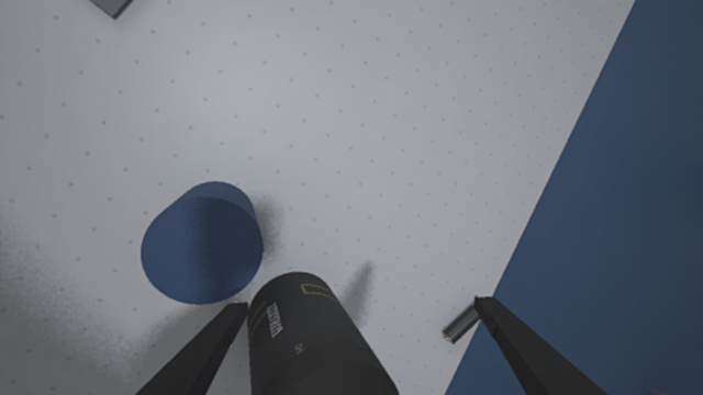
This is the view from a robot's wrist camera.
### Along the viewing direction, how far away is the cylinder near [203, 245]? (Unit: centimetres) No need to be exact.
Roughly 14 cm.

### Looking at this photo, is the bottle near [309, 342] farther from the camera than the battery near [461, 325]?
No.

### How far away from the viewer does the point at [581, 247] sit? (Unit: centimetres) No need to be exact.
Roughly 129 cm.

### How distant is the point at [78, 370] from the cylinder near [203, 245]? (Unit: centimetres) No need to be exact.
Roughly 15 cm.

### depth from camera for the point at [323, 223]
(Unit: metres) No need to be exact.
Roughly 0.24 m.

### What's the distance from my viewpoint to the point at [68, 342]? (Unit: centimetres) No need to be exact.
Roughly 19 cm.

